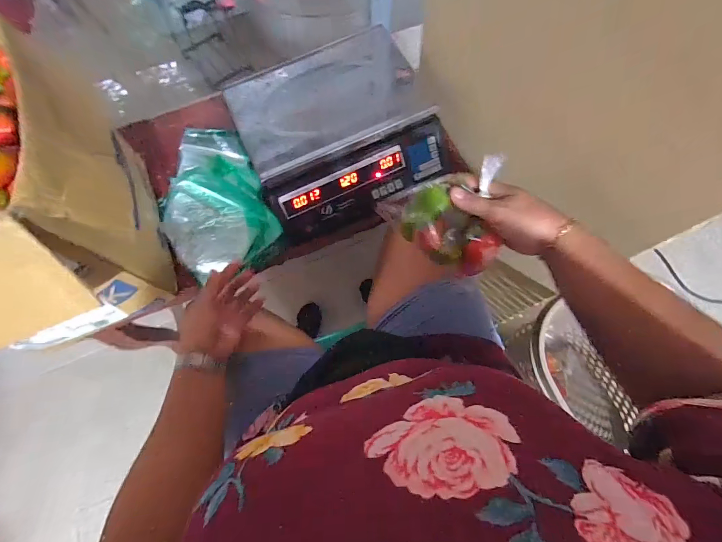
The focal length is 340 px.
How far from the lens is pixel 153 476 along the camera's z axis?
342 mm

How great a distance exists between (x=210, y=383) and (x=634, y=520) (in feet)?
1.342

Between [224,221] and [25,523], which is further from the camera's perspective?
[25,523]

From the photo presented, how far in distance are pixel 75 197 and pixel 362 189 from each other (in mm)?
417

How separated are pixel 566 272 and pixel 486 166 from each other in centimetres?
13.9

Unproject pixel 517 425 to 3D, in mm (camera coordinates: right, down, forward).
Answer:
(94, 92, 202)

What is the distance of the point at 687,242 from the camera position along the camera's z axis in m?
1.168

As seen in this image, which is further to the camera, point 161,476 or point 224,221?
point 224,221

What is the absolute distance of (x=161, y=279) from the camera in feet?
1.927

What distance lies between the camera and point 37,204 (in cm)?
35.9

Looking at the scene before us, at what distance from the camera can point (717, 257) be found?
1106mm

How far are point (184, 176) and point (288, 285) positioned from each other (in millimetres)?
462

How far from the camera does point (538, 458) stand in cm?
18.1

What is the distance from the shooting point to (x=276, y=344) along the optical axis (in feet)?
1.675

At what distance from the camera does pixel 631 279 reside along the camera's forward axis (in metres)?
0.325

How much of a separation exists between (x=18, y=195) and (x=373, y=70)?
1.963ft

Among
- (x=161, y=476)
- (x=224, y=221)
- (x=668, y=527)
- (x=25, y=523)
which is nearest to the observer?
(x=668, y=527)

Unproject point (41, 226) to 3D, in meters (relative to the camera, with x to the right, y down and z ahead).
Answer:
(-0.355, -0.049, 0.373)

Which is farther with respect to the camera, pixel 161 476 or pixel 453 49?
pixel 453 49

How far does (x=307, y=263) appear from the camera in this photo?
1.066 meters

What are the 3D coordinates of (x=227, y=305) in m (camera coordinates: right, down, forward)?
(-0.191, 0.049, 0.479)

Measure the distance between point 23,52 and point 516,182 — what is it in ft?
2.525

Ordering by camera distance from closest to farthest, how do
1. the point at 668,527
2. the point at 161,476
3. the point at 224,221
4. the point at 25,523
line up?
the point at 668,527
the point at 161,476
the point at 224,221
the point at 25,523
